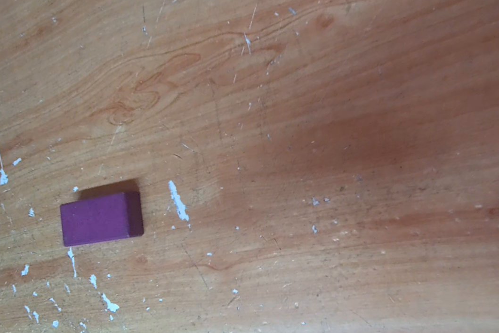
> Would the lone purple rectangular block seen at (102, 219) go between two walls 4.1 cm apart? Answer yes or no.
yes
